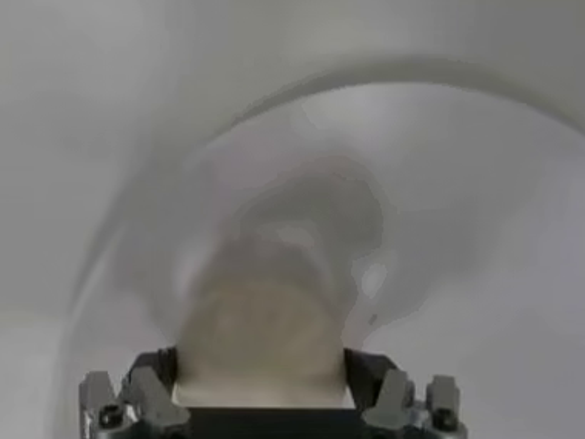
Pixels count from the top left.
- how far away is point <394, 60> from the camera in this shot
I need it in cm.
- The depth is 26.0 cm.
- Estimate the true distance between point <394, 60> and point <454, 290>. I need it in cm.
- My estimate is 11.5 cm.
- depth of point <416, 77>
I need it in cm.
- That's 26.1 cm.
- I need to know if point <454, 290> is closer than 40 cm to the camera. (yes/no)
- Yes.
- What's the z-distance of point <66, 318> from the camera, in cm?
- It's 22.7 cm away.
